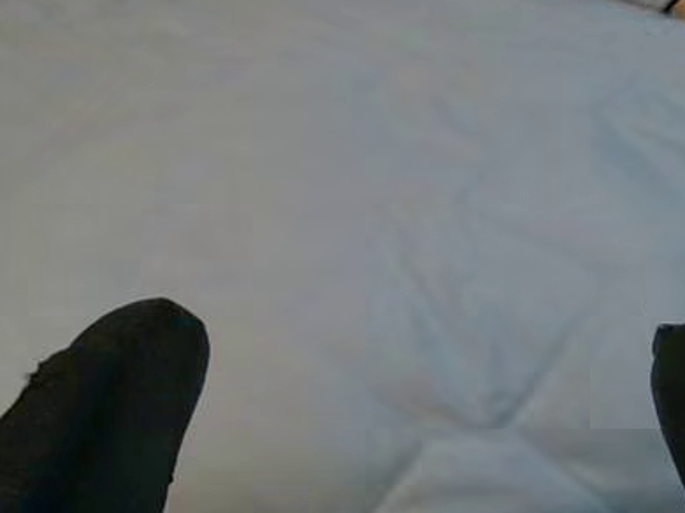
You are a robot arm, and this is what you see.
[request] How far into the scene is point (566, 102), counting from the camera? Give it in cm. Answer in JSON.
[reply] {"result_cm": 42.3}
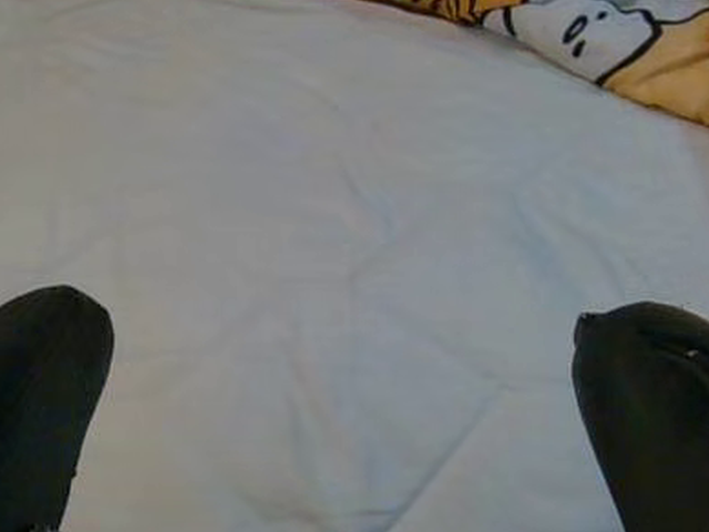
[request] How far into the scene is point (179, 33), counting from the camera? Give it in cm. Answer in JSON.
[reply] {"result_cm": 63.0}
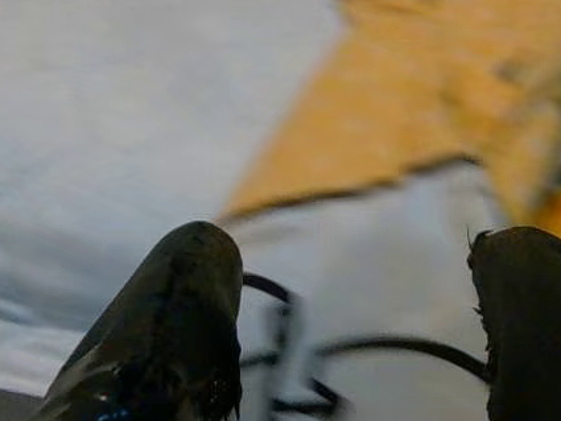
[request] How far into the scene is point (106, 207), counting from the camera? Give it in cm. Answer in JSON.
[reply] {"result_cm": 33.7}
